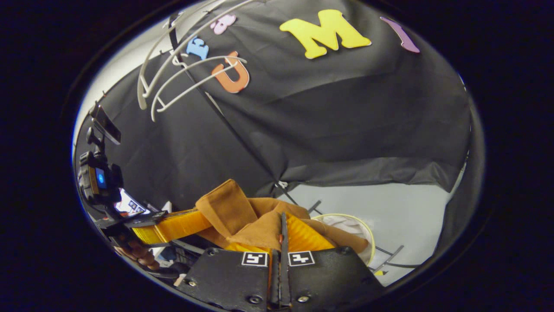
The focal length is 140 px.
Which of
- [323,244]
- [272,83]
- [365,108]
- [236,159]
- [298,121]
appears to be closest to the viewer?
[323,244]

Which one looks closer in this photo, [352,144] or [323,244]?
[323,244]

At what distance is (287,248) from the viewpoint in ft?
0.236

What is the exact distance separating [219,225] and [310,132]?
32.48 inches

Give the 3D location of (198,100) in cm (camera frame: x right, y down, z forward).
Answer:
(-47.6, -39.9, 66.8)

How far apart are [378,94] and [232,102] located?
89.0 cm

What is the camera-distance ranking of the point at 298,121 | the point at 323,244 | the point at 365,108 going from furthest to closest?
the point at 298,121 → the point at 365,108 → the point at 323,244

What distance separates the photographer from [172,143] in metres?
0.874

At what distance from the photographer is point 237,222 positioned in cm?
13.9

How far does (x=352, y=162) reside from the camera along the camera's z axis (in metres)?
0.963

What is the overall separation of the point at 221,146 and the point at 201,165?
12.70 inches

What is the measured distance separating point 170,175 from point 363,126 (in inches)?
58.79

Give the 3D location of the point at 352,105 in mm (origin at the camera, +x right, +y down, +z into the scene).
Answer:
(386, -318, 601)

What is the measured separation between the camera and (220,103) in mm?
852

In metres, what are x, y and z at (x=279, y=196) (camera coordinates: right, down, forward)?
(0.013, 0.424, 1.339)

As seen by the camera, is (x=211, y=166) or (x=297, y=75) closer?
(x=297, y=75)

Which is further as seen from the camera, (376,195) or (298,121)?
(376,195)

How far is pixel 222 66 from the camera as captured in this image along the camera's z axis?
2.030 ft

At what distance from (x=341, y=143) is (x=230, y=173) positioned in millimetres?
885

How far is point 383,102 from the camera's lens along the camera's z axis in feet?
1.632

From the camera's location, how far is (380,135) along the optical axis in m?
0.659

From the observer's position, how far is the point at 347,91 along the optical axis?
1.804 ft

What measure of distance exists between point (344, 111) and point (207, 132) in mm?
857
